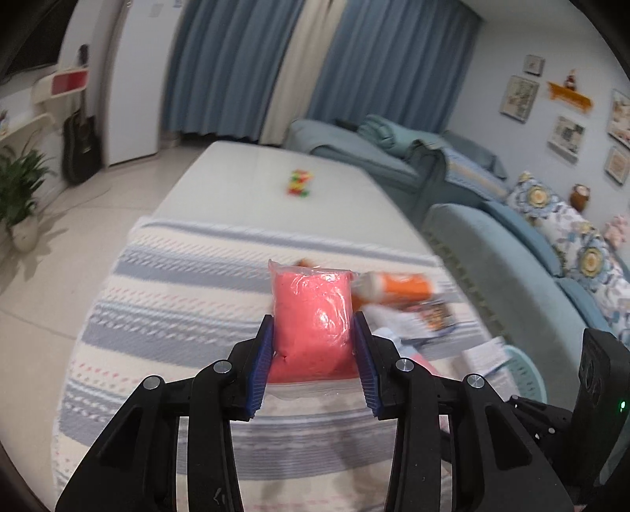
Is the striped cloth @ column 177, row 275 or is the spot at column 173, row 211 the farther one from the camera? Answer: The spot at column 173, row 211
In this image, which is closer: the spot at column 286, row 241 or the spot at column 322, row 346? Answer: The spot at column 322, row 346
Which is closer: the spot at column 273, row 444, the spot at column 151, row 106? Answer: The spot at column 273, row 444
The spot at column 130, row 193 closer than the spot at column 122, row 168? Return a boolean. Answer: True
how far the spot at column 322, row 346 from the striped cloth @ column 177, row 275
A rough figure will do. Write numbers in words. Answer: Twenty-nine centimetres
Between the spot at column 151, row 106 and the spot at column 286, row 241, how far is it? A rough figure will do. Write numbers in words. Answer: One hundred seventy-six centimetres
